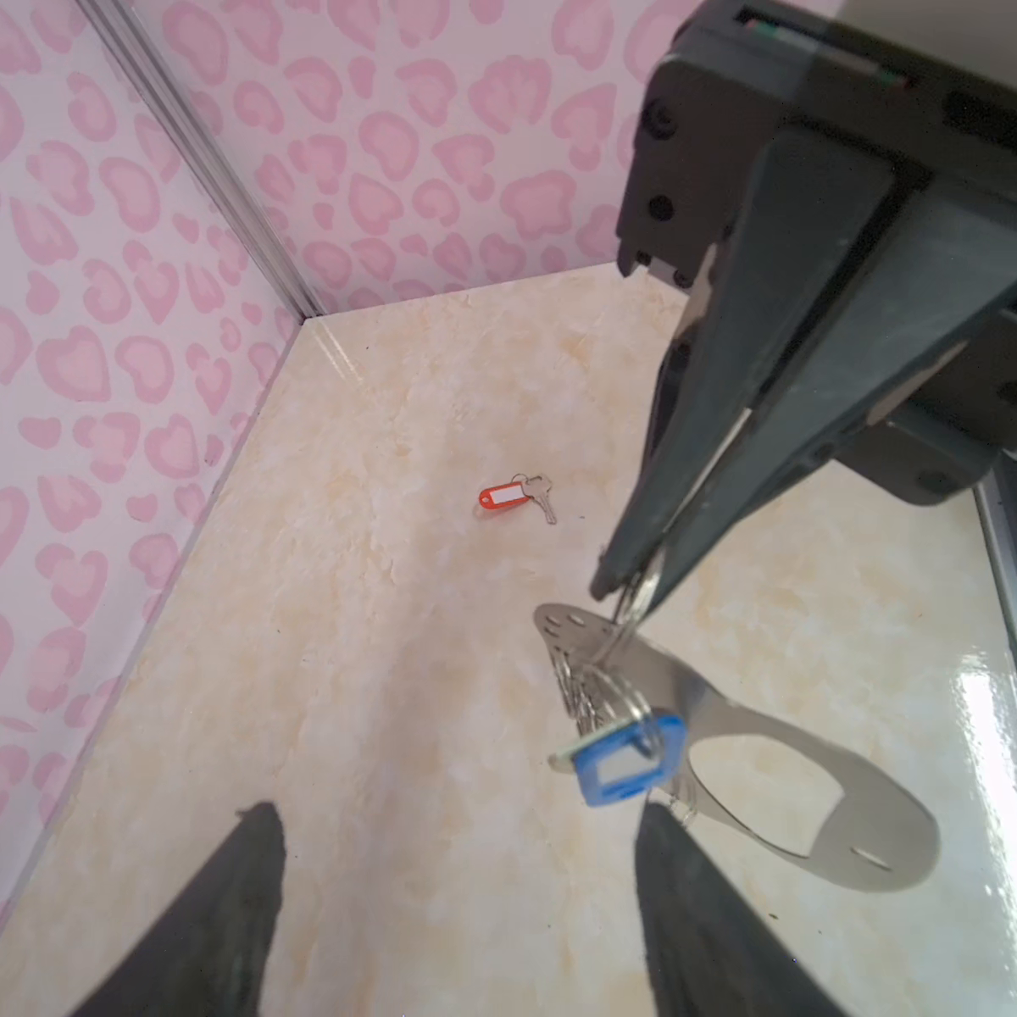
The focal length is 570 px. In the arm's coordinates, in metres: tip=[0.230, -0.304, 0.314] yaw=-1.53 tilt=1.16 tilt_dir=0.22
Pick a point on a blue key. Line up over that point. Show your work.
Blue key: at (625, 764)
Spot straight below the gripper: (653, 933)
Offset right in the picture ≈ 0.029 m (measured in the arm's xy plane; from this camera angle, the point appears left of the landing spot)
Offset up in the picture ≈ 0.013 m
Picture right, in the arm's axes = (cos(yaw), sin(yaw)) = (cos(-1.53), sin(-1.53)) = (0.041, -0.999)
Picture up, in the arm's axes = (-sin(yaw), cos(yaw)) = (0.999, 0.041)
Move = offset right · picture right + offset up · picture up = 0.029 · (0.041, -0.999) + 0.013 · (0.999, 0.041) = (0.014, -0.028) m
Goal = tip + move = (0.230, -0.304) + (0.014, -0.028) = (0.244, -0.332) m
Distance to move = √(0.014² + (-0.028)²) = 0.031 m
Lined up before moving (within 0.02 m)? 0.031 ≥ 0.02, so no
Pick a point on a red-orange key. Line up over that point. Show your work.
Red-orange key: at (513, 498)
Spot straight below the gripper: (653, 933)
Offset right in the picture ≈ -0.055 m
Offset up in the picture ≈ 0.297 m
Picture right, in the arm's axes = (cos(yaw), sin(yaw)) = (cos(-1.53), sin(-1.53)) = (0.041, -0.999)
Picture up, in the arm's axes = (-sin(yaw), cos(yaw)) = (0.999, 0.041)
Move = offset right · picture right + offset up · picture up = -0.055 · (0.041, -0.999) + 0.297 · (0.999, 0.041) = (0.294, 0.067) m
Goal = tip + move = (0.230, -0.304) + (0.294, 0.067) = (0.524, -0.237) m
Distance to move = √(0.294² + 0.067²) = 0.302 m
Lined up before moving (within 0.02 m)? 0.302 ≥ 0.02, so no
